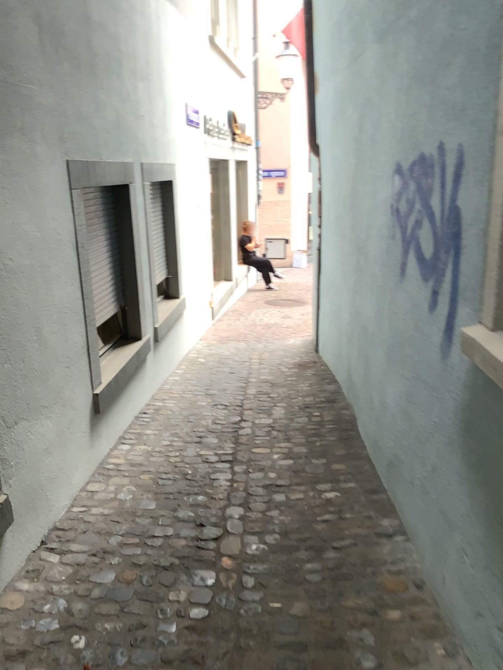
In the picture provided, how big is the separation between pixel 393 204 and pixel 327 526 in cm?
166

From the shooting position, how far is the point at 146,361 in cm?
443

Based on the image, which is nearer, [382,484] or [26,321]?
[26,321]

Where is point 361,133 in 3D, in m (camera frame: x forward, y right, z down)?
(3.58, 0.72, -1.25)

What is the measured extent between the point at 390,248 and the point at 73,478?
2.09 meters

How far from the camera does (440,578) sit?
2.17 meters

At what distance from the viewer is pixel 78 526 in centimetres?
273

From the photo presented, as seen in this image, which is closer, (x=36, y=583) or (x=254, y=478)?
(x=36, y=583)

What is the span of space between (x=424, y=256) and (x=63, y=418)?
1915 mm

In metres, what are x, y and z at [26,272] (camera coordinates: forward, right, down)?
(2.44, -0.99, -0.24)

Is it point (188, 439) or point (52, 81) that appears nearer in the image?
point (52, 81)

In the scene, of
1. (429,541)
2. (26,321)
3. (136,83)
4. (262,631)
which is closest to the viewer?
(262,631)

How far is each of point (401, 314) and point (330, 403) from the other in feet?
5.76

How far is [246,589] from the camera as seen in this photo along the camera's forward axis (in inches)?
91.2

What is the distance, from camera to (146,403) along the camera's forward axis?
174 inches

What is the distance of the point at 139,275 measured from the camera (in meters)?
4.26

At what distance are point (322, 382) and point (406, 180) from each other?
8.67 ft

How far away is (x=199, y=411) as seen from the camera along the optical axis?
4.31m

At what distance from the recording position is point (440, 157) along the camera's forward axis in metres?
2.14

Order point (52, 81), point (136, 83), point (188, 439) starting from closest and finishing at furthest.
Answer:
point (52, 81)
point (188, 439)
point (136, 83)

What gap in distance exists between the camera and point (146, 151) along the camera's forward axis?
14.4 ft

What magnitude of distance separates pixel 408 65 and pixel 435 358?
132 cm

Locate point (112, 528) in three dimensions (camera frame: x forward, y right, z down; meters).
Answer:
(2.72, -0.67, 0.99)
